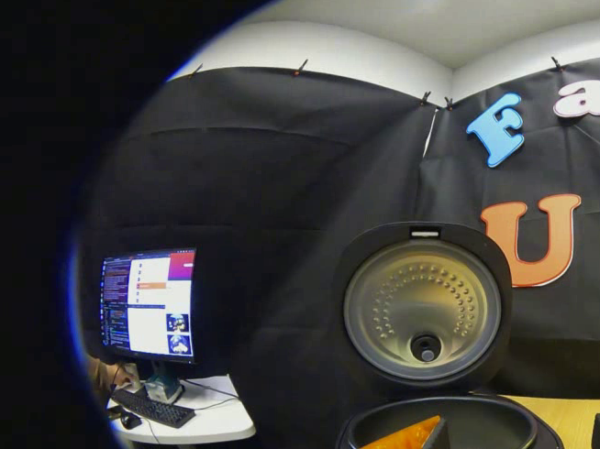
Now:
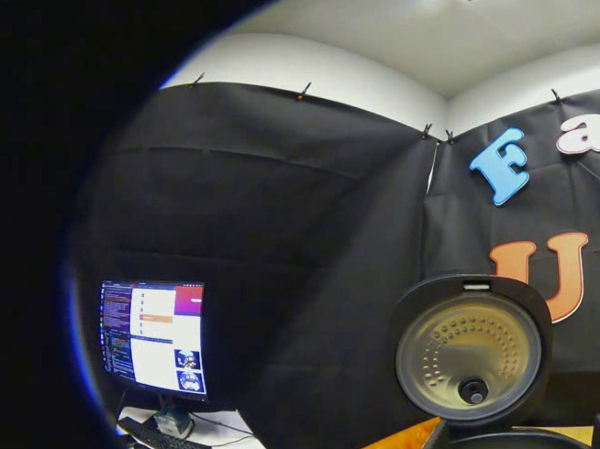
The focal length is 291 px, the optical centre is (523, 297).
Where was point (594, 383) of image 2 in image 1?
[578, 353]
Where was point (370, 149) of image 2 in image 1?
[366, 117]
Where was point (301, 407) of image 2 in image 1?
[287, 370]
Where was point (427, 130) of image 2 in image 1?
[425, 98]
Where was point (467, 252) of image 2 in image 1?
[459, 213]
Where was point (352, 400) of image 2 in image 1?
[338, 363]
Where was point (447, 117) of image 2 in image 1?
[450, 86]
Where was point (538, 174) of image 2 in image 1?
[533, 137]
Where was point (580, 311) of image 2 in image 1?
[567, 274]
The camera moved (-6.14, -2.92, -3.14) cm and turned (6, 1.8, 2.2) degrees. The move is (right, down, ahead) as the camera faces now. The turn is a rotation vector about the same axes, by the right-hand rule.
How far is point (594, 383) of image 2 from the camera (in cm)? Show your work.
In image 1: (578, 353)
Lens distortion: too large to triangulate
Estimated depth ≈ 70.2 cm
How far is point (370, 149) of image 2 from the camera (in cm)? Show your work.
In image 1: (366, 117)
Lens distortion: too large to triangulate
Estimated depth ≈ 82.8 cm
